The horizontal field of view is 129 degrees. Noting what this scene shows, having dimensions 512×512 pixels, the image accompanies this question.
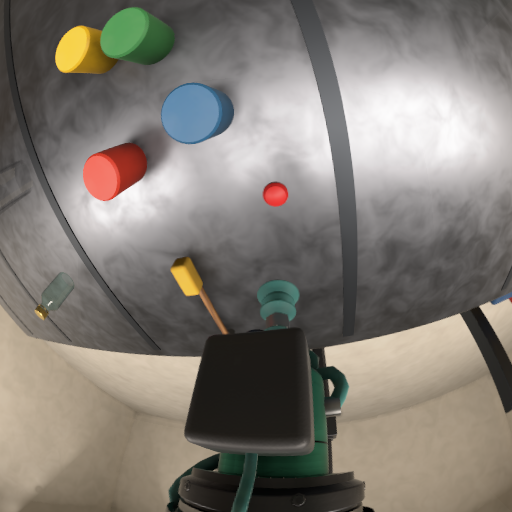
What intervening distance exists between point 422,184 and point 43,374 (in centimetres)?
573.4

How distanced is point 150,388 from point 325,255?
4049 millimetres

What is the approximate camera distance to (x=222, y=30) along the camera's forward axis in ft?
0.531

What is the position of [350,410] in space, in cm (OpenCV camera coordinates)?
(169.5, 277.0, 317.3)

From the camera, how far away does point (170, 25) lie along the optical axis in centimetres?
15.4

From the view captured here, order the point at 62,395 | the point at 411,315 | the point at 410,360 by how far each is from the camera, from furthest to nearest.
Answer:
1. the point at 62,395
2. the point at 410,360
3. the point at 411,315

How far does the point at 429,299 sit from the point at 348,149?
357 millimetres

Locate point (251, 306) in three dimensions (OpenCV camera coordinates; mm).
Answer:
(-8, 91, 402)

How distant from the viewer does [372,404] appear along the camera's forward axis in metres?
3.024

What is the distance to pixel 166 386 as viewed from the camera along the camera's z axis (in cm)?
289.9

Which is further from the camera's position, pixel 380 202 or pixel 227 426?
pixel 380 202

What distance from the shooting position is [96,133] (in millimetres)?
234

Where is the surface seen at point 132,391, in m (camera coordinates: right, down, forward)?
(-2.450, 2.688, 3.484)

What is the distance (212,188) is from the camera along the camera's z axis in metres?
0.280

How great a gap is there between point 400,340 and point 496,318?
65.91 inches

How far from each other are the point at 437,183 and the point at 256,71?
0.281m

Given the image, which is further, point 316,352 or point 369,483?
point 369,483

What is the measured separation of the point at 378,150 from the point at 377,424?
545.1 centimetres

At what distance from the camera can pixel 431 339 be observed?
183.0cm

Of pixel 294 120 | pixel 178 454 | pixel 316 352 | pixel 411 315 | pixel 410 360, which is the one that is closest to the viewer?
pixel 294 120

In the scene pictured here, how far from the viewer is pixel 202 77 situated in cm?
19.8

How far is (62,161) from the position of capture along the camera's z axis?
255 mm

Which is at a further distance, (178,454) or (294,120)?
(178,454)
